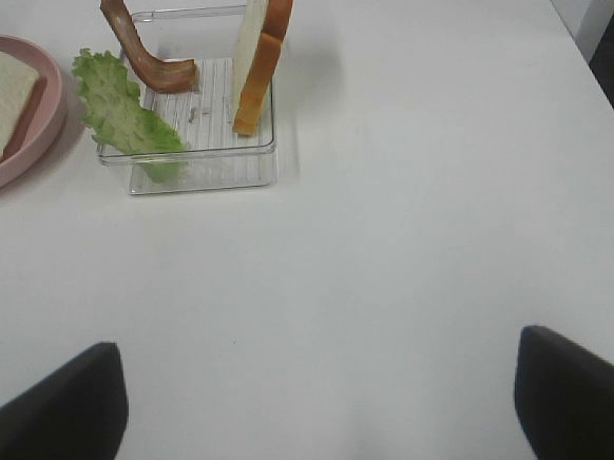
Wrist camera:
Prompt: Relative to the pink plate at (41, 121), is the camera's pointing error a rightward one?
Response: yes

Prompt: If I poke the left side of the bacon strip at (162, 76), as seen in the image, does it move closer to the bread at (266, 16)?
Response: yes

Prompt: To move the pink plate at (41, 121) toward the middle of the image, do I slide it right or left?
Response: right

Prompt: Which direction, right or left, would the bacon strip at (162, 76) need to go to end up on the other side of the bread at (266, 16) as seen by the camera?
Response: right

